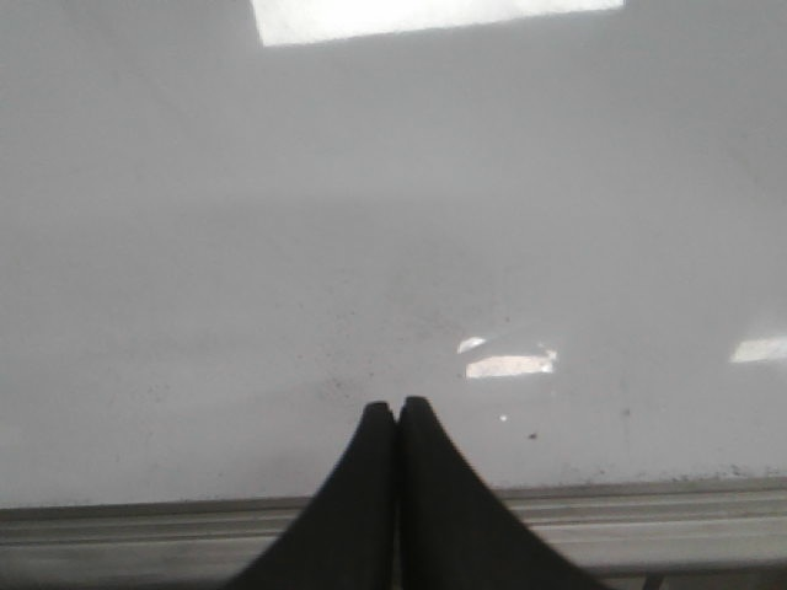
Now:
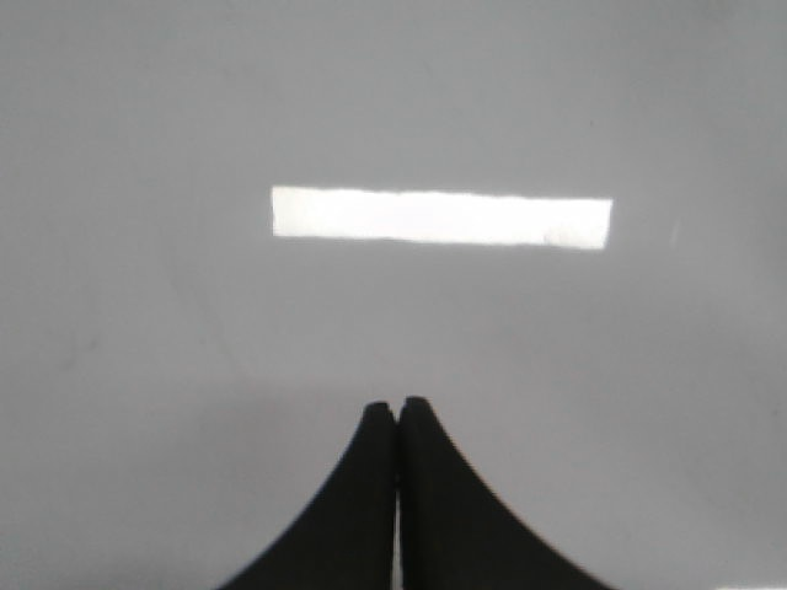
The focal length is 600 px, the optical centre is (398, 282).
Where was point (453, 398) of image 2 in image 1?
[434, 104]
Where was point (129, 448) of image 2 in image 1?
[62, 210]
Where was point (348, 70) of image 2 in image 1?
out of view
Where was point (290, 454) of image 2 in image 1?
[249, 193]
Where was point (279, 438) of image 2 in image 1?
[233, 177]
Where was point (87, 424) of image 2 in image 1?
[9, 190]
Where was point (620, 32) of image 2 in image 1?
out of view
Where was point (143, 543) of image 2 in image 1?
[104, 308]
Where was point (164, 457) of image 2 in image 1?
[104, 215]
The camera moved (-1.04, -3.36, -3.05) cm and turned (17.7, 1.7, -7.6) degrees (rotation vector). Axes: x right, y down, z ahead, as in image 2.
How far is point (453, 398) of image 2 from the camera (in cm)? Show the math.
Match in image 1: (434, 104)
Lens distortion: small
With the camera's turn undone = (434, 104) rotated by (-17.7, -1.7, 7.6) degrees = (425, 299)
Shift in y = 299 - 398 = -99 px
Pixels from centre = 299 - 282 = 17 px
Depth = (focal length × move down - pixels from centre × move ahead) / shift = (600 × (-3.36) - 17 × (-3.05)) / (-99) = (-2016 - (-51.85)) / (-99) = -1964.15 / (-99) = 19.8 cm
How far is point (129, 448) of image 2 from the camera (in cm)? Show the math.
Match in image 1: (62, 210)
Lens distortion: small
With the camera's turn undone = (62, 210) rotated by (-17.7, -1.7, 7.6) degrees = (39, 351)
Shift in y = 351 - 448 = -97 px
Pixels from centre = 351 - 282 = 69 px
Depth = (focal length × move down - pixels from centre × move ahead) / shift = (600 × (-3.36) - 69 × (-3.05)) / (-97) = (-2016 - (-210.45)) / (-97) = -1805.55 / (-97) = 18.6 cm
